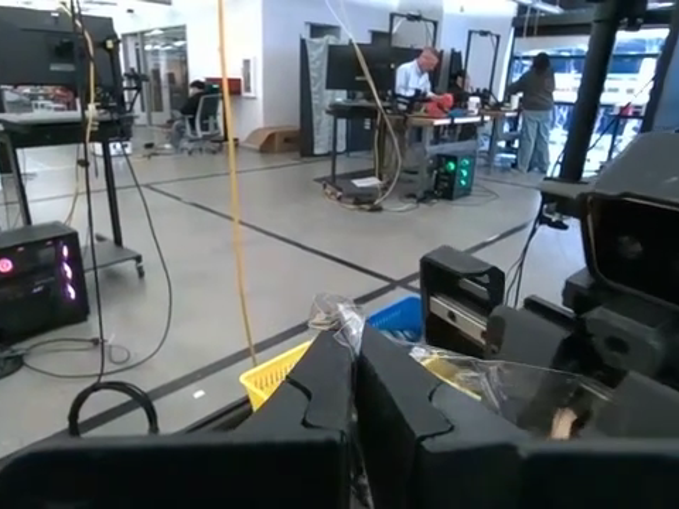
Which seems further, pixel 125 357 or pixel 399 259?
pixel 399 259

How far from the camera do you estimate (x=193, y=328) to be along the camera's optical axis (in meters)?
2.202

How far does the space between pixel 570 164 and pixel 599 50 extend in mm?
231

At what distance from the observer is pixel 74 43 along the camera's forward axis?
213.9 centimetres

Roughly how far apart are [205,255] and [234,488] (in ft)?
10.528

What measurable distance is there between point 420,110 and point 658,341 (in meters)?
4.822

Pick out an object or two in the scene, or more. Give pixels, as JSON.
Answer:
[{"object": "bag", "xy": [337, 318]}]

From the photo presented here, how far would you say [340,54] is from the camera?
438.8 centimetres

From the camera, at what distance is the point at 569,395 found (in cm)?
15.4

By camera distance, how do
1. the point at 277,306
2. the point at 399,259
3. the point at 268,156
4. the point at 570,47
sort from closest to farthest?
the point at 277,306, the point at 399,259, the point at 570,47, the point at 268,156

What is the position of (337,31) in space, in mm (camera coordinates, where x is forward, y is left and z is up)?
(6168, 39, 2990)

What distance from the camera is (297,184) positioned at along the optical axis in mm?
5176

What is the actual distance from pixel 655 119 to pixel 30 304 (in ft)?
7.729

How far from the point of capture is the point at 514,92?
17.425ft

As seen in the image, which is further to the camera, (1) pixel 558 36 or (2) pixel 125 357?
(1) pixel 558 36

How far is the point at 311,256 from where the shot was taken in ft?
10.482

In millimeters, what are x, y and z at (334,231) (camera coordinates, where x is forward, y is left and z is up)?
(3712, 48, 188)

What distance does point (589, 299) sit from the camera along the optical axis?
0.172 metres
